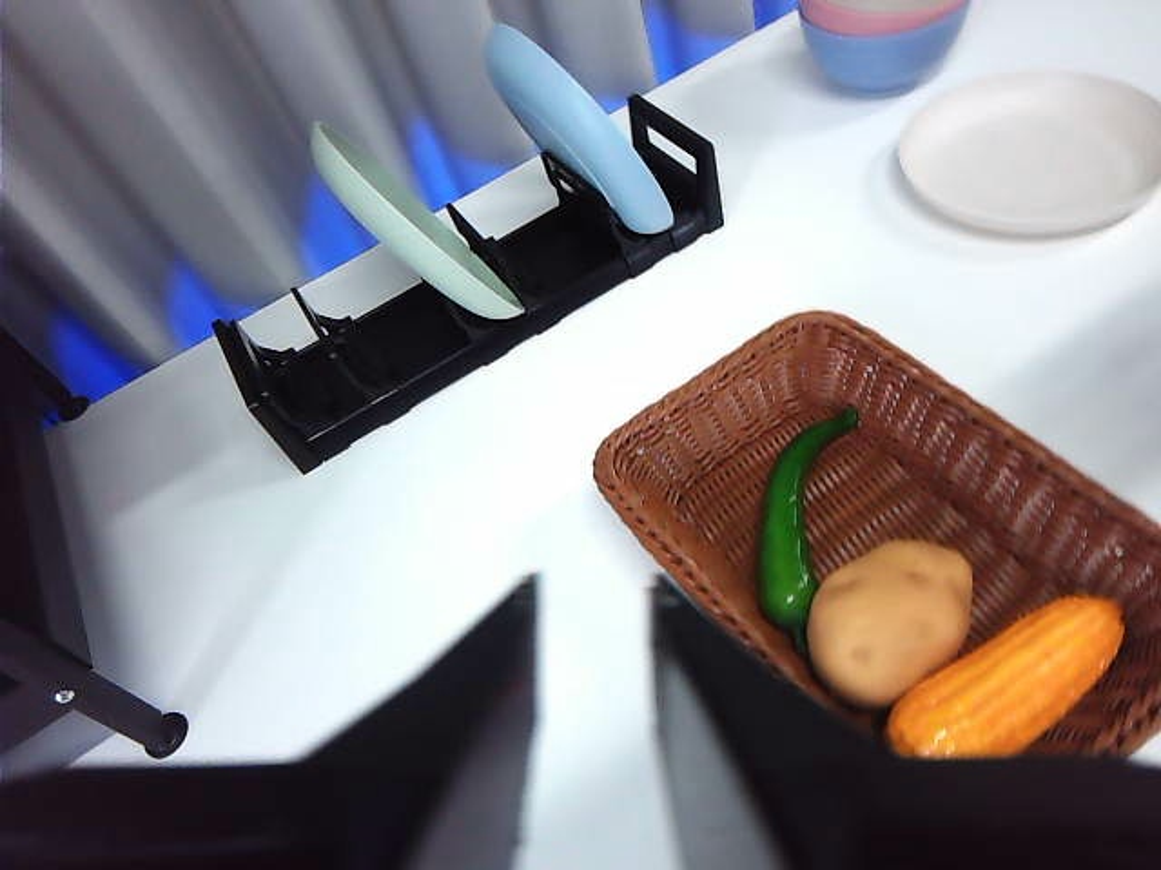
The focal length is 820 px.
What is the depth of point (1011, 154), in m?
0.660
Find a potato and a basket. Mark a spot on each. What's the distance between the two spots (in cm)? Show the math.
Potato: pixel (889, 620), depth ≈ 39.2 cm
Basket: pixel (933, 470), depth ≈ 49.0 cm
Gap in the image plane ≈ 9.1 cm
Depth gap = 49.0 − 39.2 = 9.8 cm
Straight-line distance = √(gap in the image plane² + depth gap²) = √(9.1² + 9.8²) = 13.4 cm
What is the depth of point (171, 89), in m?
0.628
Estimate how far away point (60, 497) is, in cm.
67.7
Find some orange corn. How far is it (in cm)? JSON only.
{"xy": [1005, 693], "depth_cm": 36.8}
